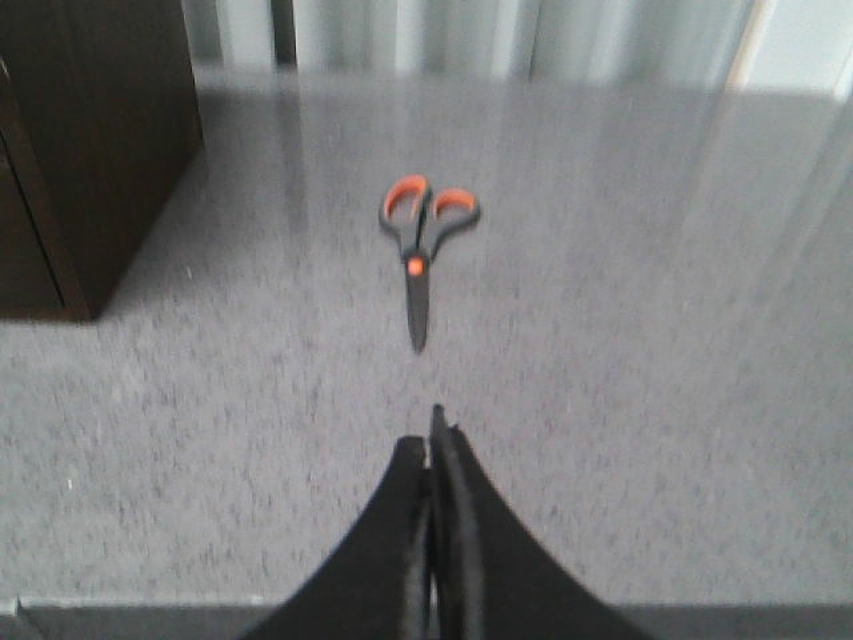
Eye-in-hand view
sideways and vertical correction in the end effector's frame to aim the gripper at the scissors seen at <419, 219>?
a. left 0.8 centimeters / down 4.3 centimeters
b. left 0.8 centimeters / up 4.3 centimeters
a.
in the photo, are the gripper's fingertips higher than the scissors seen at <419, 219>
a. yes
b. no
b.
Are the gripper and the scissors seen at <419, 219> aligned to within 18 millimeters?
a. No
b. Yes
a.
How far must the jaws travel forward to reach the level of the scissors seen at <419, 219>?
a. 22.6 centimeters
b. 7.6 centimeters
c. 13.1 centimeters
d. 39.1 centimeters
d.
